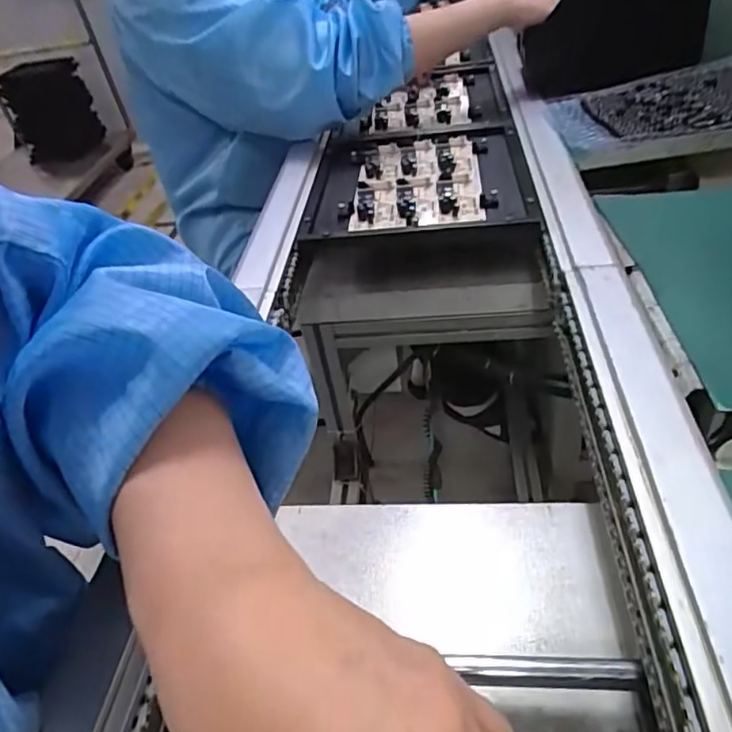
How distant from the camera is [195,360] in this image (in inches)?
8.83

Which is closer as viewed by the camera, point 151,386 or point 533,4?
point 151,386

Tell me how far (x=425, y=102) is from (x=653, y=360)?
59.0cm

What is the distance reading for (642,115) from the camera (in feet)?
2.265

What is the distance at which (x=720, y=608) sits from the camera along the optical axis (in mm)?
270

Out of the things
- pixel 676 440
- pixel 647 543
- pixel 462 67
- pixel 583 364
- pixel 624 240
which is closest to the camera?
pixel 647 543

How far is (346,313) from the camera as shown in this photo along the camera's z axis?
72.7cm

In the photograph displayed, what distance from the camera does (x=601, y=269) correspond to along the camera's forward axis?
1.608 ft

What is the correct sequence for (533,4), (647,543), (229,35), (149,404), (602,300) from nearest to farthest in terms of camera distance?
(149,404) → (647,543) → (602,300) → (229,35) → (533,4)

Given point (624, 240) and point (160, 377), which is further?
point (624, 240)

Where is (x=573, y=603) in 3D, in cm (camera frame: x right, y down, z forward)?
(13.9, 15.8, 40.0)

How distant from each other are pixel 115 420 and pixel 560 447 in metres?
1.164

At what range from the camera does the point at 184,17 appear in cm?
71.2

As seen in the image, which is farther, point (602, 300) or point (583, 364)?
point (602, 300)

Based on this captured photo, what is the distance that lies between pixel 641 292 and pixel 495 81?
23.65 inches

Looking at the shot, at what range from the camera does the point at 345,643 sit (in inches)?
7.02

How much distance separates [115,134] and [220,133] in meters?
1.924

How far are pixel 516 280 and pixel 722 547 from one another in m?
0.436

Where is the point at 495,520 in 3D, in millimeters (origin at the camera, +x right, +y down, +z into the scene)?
(98, 117, 454)

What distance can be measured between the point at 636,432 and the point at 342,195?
40.3 centimetres

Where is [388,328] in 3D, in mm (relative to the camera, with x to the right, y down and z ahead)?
(28, -46, 740)

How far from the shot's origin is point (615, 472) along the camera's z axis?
350 mm

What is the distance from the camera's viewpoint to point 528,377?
86.7cm
